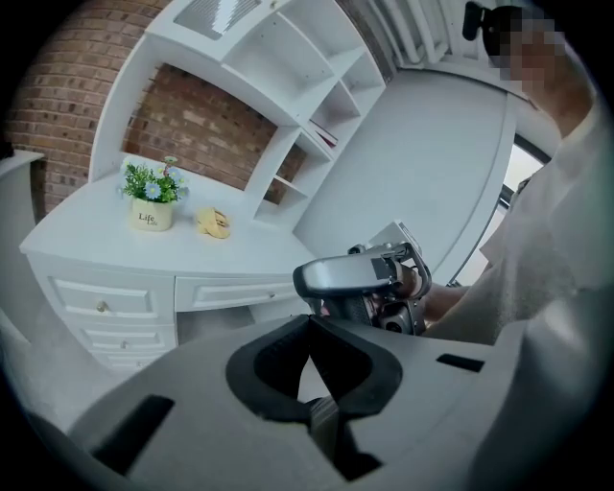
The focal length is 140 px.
What distance separates the spot at pixel (257,160) from the camera?
The camera depth at the spot at pixel (257,160) is 80.7 centimetres.
Which sits further from the lens, the spot at pixel (376,197) or the spot at pixel (190,202)?
Of the spot at pixel (190,202) and the spot at pixel (376,197), the one with the larger depth is the spot at pixel (376,197).
What is the depth separation between the spot at pixel (199,308) and the spot at pixel (235,154), the farther of the two?
The depth of the spot at pixel (235,154) exceeds that of the spot at pixel (199,308) by 36.3 centimetres.
Along the viewing direction, how far away is the spot at pixel (239,218)?
Relative to the camera, the spot at pixel (239,218) sits at a depth of 64.9 centimetres.
I want to know how far the spot at pixel (301,134) is from the camera.
The z-distance from the camera to the spot at pixel (301,134) is 59.9 centimetres.
Find the real distance, not the image one, between the spot at pixel (199,308) and the spot at pixel (235,154).
The 3D distance between the spot at pixel (199,308) and the spot at pixel (235,154) comes to 80.2 centimetres.
distance from the spot at pixel (301,134) to the spot at pixel (190,202)?
Taking depth into account, the spot at pixel (301,134) and the spot at pixel (190,202) are 58.6 centimetres apart.
